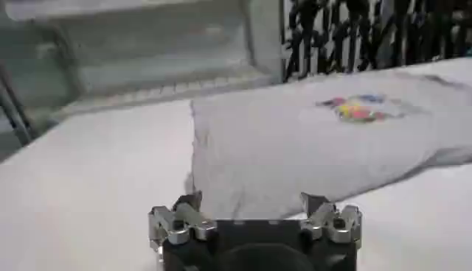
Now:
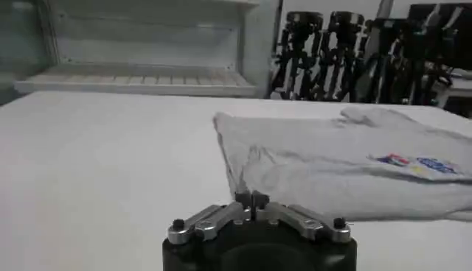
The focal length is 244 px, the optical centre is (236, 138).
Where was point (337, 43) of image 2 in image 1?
[349, 14]
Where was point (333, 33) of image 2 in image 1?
[343, 3]
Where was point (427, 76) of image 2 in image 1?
[458, 28]
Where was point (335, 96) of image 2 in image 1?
[355, 70]
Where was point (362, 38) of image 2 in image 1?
[376, 2]
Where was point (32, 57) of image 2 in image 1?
[61, 90]
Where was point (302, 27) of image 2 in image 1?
[308, 3]
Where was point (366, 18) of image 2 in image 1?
out of view
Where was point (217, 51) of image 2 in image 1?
[227, 49]
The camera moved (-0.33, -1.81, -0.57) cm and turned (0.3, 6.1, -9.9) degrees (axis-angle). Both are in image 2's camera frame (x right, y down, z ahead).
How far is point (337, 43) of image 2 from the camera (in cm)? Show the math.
Match in image 1: (349, 14)
Lens distortion: small
Without the rotation = (349, 14) rotated by (-0.3, -6.1, 9.9) degrees = (337, 39)
Parallax in y = 39 − 43 = -4 px, too small to triangulate
Depth ≈ 129.7 cm
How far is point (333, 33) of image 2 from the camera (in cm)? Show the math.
Match in image 1: (343, 3)
Lens distortion: small
Without the rotation = (343, 3) rotated by (-0.3, -6.1, 9.9) degrees = (333, 28)
Parallax in y = 28 − 33 = -5 px, too small to triangulate
Depth ≈ 128.9 cm
